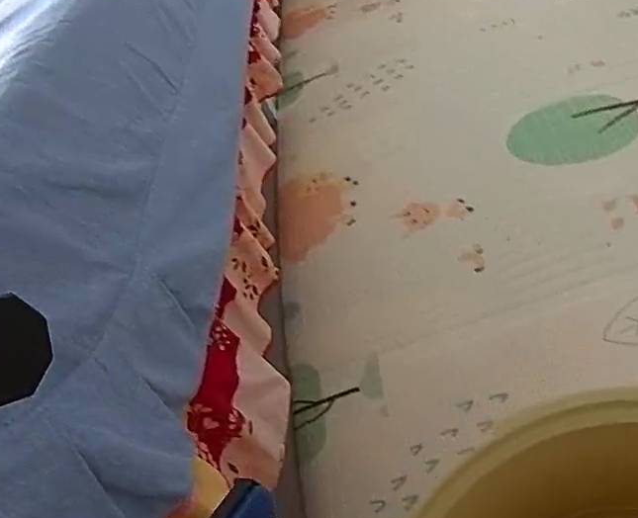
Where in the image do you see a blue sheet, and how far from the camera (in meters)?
(54, 100), 0.448 meters

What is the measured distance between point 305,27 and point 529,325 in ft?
3.473

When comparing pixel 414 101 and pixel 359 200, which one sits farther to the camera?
pixel 414 101

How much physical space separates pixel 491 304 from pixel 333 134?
49.3cm

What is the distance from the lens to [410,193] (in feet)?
2.952

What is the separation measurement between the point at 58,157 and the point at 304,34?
111.2 centimetres

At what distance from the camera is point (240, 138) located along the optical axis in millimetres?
844

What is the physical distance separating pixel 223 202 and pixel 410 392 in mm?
304

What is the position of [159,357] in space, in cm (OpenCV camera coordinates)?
(-12.4, 7.1, 45.1)

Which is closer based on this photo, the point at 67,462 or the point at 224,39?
the point at 67,462

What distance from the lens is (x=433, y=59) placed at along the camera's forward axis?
112.8 cm

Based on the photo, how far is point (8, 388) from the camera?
3.92 inches

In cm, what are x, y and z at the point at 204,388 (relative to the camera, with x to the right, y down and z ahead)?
(-10.2, 10.7, 51.4)

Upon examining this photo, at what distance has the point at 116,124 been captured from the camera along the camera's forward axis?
1.712ft

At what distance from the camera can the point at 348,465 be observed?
2.179 ft

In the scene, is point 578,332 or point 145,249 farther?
point 578,332

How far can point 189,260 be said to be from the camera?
1.781ft

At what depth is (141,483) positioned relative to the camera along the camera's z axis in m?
0.348
